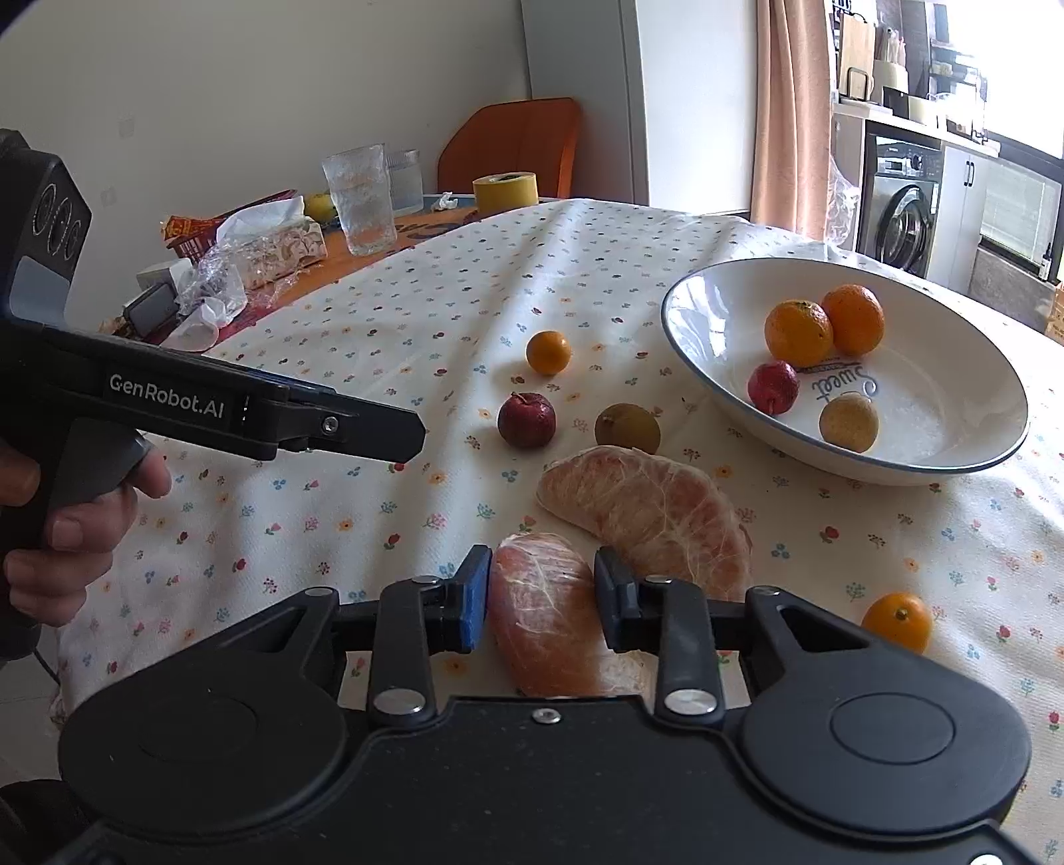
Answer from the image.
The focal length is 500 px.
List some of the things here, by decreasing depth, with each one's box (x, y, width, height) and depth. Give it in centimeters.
1. washing machine: [857, 130, 87, 147]; 120.6 cm
2. orange chair: [437, 98, 144, 100]; 104.8 cm
3. clear glass cup: [386, 149, 38, 68]; 66.0 cm
4. yellow tape roll: [473, 172, 66, 46]; 55.2 cm
5. clear glass cup: [322, 144, 75, 112]; 47.5 cm
6. brown round fruit: [526, 331, 46, 45]; 26.4 cm
7. brown round fruit: [764, 299, 69, 69]; 23.2 cm
8. brown round fruit: [821, 284, 64, 73]; 23.1 cm
9. red round fruit: [497, 393, 59, 55]; 21.7 cm
10. red round fruit: [747, 361, 53, 55]; 20.8 cm
11. white bowl: [662, 258, 366, 228]; 20.5 cm
12. brown round fruit: [595, 403, 66, 51]; 20.0 cm
13. brown round fruit: [819, 392, 60, 61]; 18.3 cm
14. brown round fruit: [861, 592, 71, 61]; 11.5 cm

